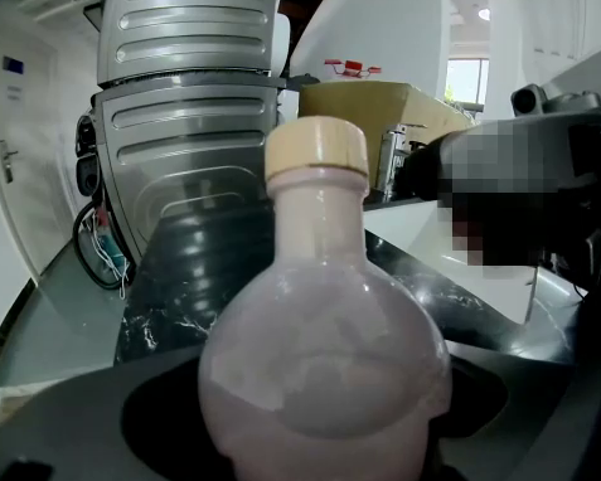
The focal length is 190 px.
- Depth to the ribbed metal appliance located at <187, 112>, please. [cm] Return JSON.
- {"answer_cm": 41.3}
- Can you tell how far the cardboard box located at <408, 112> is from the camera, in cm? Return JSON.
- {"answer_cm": 39.0}
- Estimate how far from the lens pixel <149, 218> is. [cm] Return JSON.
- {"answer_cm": 48.5}
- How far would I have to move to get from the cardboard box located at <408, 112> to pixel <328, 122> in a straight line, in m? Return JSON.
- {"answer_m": 0.492}
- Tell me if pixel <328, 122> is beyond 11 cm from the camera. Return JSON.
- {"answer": false}
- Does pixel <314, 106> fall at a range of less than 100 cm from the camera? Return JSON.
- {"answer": true}
